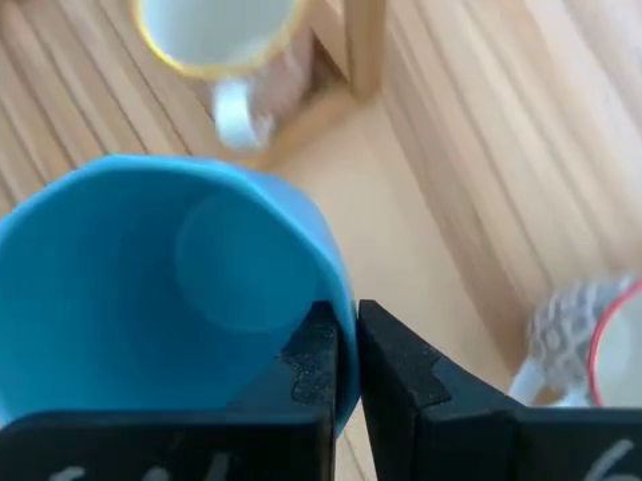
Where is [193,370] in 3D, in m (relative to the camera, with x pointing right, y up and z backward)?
(-0.043, -0.044, -0.146)

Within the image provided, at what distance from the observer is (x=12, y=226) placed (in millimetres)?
88

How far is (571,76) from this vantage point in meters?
0.299

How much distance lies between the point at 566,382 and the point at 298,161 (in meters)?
0.209

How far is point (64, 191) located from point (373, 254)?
22.7cm

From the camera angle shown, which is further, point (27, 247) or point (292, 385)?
point (27, 247)

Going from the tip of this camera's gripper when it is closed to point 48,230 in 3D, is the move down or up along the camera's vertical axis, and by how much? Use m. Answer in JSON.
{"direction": "up", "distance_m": 0.022}

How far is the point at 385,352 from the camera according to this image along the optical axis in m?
0.078

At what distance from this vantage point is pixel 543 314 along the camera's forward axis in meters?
0.269

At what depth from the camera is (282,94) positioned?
0.252 m

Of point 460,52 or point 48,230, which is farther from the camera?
point 460,52

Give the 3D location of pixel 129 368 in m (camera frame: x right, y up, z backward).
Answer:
(-0.058, -0.039, -0.129)

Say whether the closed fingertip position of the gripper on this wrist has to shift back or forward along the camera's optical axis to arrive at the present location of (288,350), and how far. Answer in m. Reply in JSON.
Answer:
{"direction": "back", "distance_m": 0.032}

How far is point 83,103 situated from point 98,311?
0.878ft

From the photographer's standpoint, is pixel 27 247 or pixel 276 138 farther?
pixel 276 138

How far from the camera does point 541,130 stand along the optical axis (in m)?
0.297

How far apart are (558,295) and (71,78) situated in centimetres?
38.3

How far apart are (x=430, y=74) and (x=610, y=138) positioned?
0.126 m

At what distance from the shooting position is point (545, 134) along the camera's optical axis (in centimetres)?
29.6

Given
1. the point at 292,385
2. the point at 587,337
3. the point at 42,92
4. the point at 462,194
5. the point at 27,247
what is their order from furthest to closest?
the point at 42,92, the point at 462,194, the point at 587,337, the point at 27,247, the point at 292,385

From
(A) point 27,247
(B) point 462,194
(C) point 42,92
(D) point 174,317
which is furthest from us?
(C) point 42,92

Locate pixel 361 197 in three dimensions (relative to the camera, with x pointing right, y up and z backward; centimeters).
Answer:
(2.8, 3.0, -30.2)

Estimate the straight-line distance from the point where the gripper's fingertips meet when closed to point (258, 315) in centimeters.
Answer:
7.4

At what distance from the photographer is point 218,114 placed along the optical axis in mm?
215

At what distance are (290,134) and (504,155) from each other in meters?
0.147

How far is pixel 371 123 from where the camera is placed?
308 millimetres

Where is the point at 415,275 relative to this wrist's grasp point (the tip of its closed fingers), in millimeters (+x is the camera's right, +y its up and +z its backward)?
(56, -4, -184)
